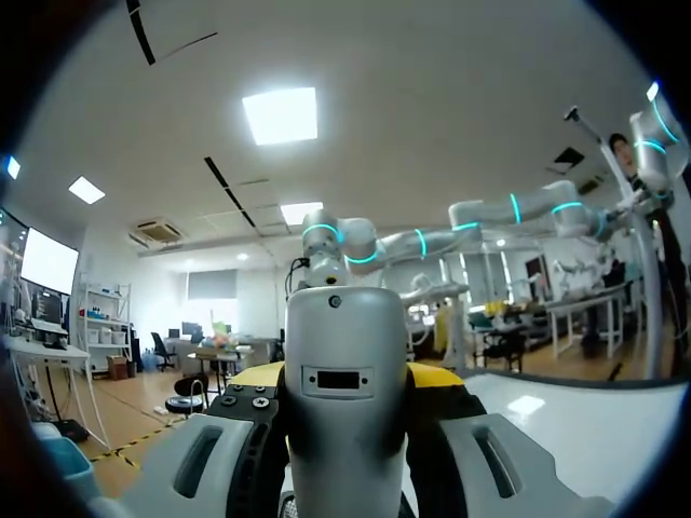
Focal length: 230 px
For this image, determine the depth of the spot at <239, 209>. 9.6 ft
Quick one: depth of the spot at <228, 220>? 10.4 ft
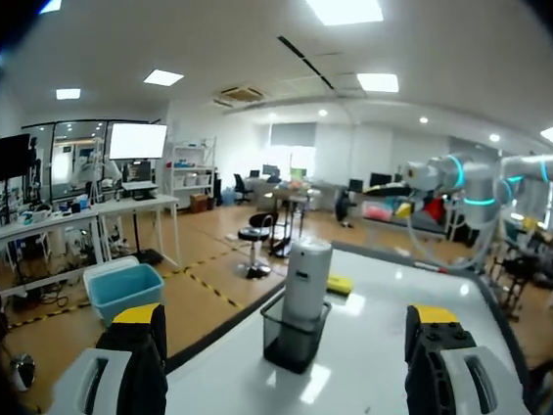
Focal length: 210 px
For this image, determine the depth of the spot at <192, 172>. 15.0 ft
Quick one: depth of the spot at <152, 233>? 9.7 ft
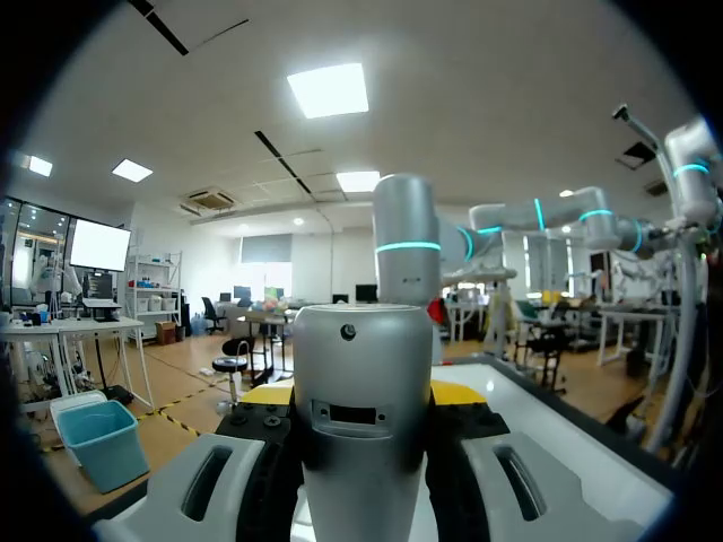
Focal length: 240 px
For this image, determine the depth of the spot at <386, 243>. 1.1 ft
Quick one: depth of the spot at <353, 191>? 11.9 ft
